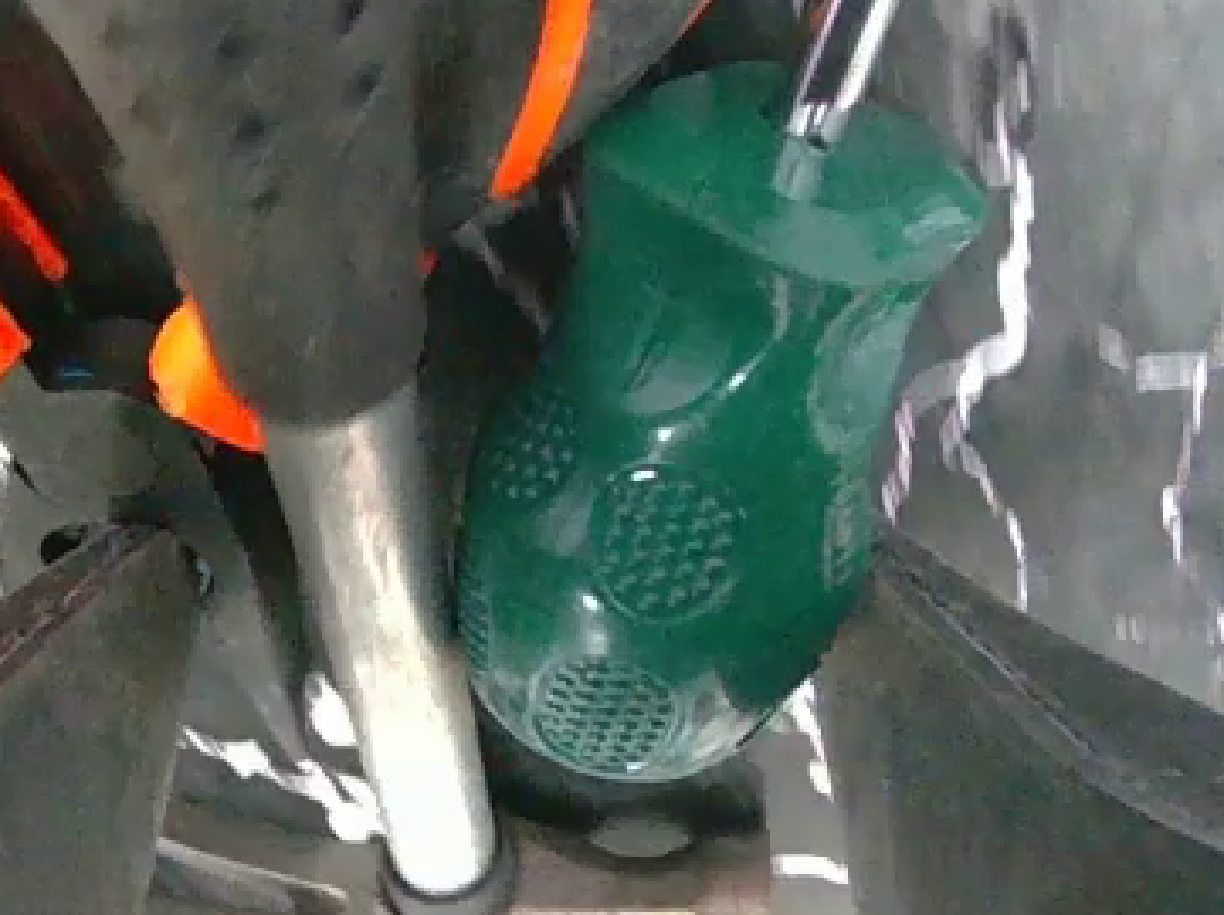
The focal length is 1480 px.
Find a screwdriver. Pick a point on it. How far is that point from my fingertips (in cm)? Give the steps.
Where the fingertips would meet: pixel (436, 518), depth ≈ 14.9 cm
Screwdriver: pixel (666, 506), depth ≈ 11.3 cm
Forward = object depth - fingertip depth = 11.3 - 14.9 = -3.6 cm
Right of the fingertips ≈ 1.9 cm
Down from the fingertips ≈ -0.5 cm
Distance = √(forward² + right² + down²) = √((-3.6)² + 1.9² + (-0.5)²) = 4.1 cm
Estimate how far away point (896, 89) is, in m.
0.118
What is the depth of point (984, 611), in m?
0.110
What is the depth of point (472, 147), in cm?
10.6
